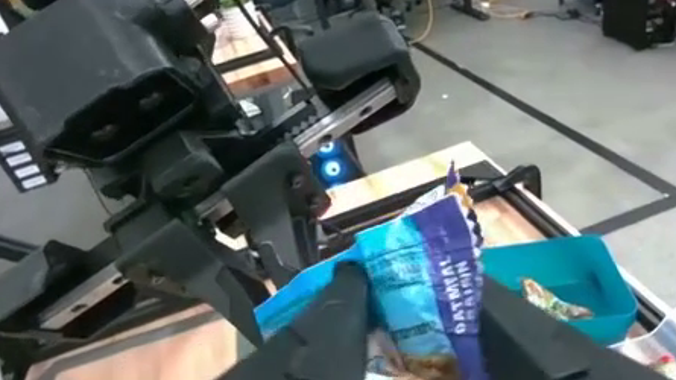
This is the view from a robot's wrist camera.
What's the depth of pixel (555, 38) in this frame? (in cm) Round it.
Roughly 353 centimetres.
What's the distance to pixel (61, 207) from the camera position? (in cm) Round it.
Estimated at 284 centimetres.
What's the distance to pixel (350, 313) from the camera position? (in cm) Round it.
Looks like 8 centimetres.
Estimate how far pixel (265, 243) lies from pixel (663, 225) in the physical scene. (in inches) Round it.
Close to 77 inches.
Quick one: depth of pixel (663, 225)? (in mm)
About 1713 millimetres.
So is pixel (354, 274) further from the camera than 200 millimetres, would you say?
nope
